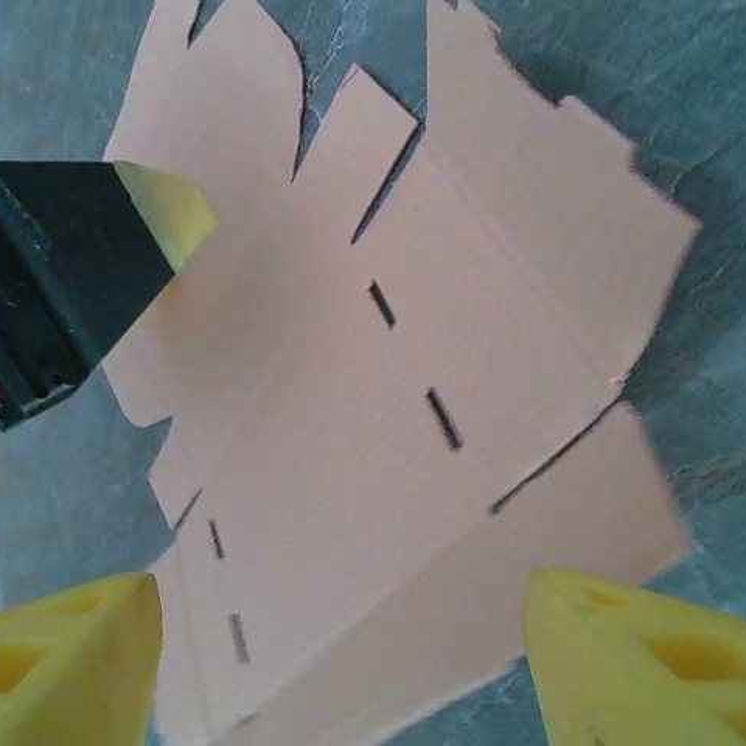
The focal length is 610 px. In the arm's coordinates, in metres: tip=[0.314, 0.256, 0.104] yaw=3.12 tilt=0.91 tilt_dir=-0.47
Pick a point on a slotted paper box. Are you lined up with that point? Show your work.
Slotted paper box: pixel (425, 358)
Spot straight below the gripper: (604, 485)
Offset right in the image ≈ -0.057 m
Offset up in the image ≈ 0.028 m
Image right, in the arm's axes = (cos(yaw), sin(yaw)) = (cos(3.12), sin(3.12)) = (-1.000, 0.022)
Image up, in the arm's axes = (-sin(yaw), cos(yaw)) = (-0.022, -1.000)
Move = offset right · image right + offset up · image up = -0.057 · (-1.000, 0.022) + 0.028 · (-0.022, -1.000) = (0.056, -0.029) m
Target = tip + move = (0.314, 0.256) + (0.056, -0.029) = (0.370, 0.227) m
Distance to move = √(0.056² + (-0.029)²) = 0.063 m
Lined up (within 0.02 m)? 0.063 ≥ 0.02, so no
